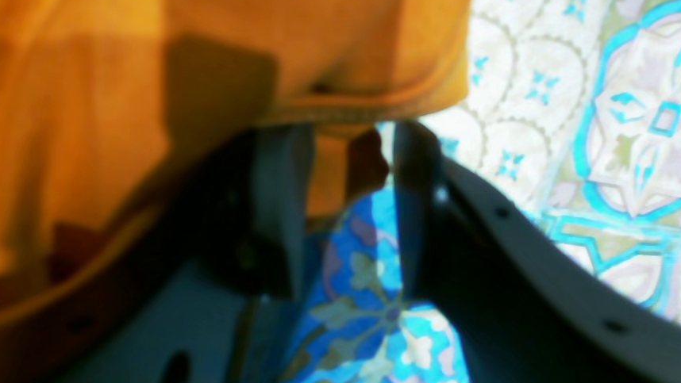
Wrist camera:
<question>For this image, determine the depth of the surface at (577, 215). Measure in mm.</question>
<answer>Close to 172 mm.</answer>
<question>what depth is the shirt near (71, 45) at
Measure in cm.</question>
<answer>Somewhere near 8.3 cm.</answer>
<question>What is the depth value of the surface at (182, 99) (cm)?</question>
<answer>Close to 9.1 cm.</answer>
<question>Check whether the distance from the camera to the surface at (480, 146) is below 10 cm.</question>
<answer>no</answer>
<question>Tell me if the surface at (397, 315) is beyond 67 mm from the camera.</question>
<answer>yes</answer>
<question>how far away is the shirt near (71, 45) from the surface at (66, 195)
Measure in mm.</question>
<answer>It's about 31 mm.</answer>
